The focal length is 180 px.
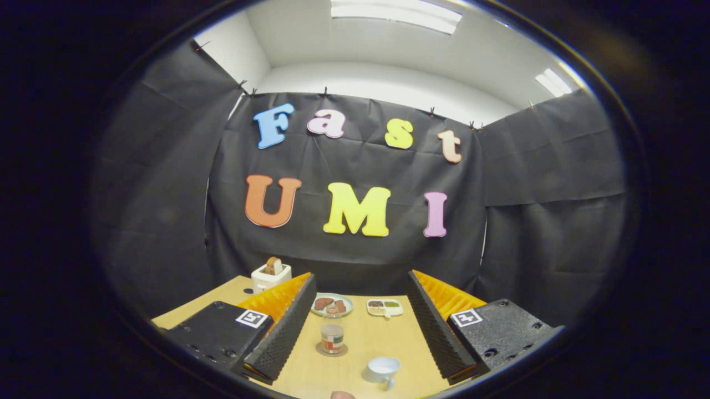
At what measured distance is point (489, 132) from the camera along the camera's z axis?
103.8 centimetres

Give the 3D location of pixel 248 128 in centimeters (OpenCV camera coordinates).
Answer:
(-71.3, -57.6, 90.3)

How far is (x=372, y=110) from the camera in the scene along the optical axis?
1053mm

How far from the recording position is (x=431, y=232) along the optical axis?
99.2cm

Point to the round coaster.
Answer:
[319,349]

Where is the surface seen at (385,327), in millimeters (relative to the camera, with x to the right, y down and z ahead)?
(95, 512, 520)

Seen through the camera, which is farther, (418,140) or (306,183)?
(418,140)

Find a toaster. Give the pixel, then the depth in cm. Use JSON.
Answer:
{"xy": [268, 280], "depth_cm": 55.4}

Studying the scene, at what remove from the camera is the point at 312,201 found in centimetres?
91.9

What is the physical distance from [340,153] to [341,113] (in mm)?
340

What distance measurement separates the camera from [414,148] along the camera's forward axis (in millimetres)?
1063

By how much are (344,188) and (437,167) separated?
24.10 inches

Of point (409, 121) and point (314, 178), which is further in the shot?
point (409, 121)

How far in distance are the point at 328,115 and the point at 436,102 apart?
0.905 meters

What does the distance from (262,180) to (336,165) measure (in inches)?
16.80

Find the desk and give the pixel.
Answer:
[389,344]

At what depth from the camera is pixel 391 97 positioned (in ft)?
3.639

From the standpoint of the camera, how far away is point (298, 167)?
0.936 m

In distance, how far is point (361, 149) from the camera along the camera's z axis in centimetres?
100.5

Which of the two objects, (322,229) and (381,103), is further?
(381,103)
